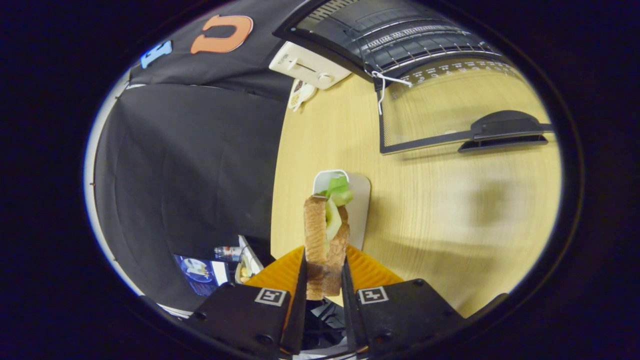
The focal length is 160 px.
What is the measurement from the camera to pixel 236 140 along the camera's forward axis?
2.227 feet

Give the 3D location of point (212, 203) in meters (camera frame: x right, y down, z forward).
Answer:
(-0.558, 0.099, 0.681)

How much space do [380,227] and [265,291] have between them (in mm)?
158

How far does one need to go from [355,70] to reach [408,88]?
0.243ft

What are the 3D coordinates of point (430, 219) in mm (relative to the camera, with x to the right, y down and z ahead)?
(108, 39, 138)

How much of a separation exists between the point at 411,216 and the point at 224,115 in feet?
2.812

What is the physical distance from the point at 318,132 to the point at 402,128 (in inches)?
7.26

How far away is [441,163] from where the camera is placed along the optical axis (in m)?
0.133

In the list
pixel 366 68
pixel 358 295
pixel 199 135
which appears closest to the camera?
pixel 358 295

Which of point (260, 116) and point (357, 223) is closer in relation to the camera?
point (357, 223)

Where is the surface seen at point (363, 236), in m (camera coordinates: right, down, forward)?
(0.052, 0.075, 0.200)

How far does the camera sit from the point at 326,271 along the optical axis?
0.343 ft

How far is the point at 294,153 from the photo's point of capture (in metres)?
0.389

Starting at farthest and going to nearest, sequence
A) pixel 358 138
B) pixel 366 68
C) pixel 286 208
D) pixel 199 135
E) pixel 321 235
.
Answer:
1. pixel 199 135
2. pixel 286 208
3. pixel 358 138
4. pixel 366 68
5. pixel 321 235

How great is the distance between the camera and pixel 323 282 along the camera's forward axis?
0.103 m

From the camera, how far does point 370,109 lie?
21.2cm

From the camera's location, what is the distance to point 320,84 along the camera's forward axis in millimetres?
278

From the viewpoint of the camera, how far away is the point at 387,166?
188 millimetres

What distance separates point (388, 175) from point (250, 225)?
31.74 inches

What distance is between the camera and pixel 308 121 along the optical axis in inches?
13.92

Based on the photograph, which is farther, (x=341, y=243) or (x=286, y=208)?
(x=286, y=208)

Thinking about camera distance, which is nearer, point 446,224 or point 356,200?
point 446,224

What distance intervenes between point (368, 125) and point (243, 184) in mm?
705
